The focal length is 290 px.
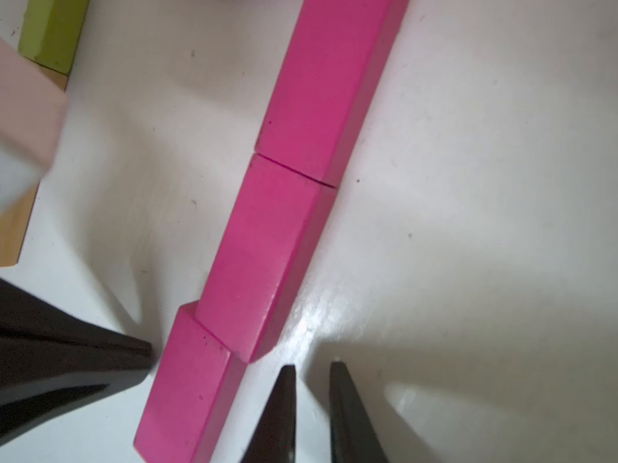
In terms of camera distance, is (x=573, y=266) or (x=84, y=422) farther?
(x=84, y=422)

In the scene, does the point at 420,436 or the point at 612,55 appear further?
the point at 420,436

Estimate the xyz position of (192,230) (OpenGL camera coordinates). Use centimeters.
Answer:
(-5.0, 0.1, -12.5)

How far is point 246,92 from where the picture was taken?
0.112m

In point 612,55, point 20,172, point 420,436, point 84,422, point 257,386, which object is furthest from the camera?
point 84,422

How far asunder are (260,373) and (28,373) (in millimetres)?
73

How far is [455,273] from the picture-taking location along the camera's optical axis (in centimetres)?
8.7

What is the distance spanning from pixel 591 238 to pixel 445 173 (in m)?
0.037

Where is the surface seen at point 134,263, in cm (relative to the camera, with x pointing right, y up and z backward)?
(-8.4, -1.4, -14.1)

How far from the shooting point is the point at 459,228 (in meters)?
0.086

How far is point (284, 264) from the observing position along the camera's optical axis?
0.300 feet

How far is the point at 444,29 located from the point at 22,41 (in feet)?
0.735

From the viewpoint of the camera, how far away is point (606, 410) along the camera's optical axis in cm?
7.6

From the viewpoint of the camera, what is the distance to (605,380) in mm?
75

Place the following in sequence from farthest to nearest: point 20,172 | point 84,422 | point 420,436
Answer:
point 84,422 → point 420,436 → point 20,172

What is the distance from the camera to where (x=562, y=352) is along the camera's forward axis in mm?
78

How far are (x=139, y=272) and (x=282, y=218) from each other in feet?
0.294

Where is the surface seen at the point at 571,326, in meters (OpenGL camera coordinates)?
(0.068, -0.023, -0.077)

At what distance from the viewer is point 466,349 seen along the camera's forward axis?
0.088 m

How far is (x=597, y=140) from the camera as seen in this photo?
7.3cm

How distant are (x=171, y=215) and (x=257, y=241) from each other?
0.057 metres

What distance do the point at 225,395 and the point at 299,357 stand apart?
0.030m

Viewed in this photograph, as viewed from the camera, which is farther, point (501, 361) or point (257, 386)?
point (257, 386)
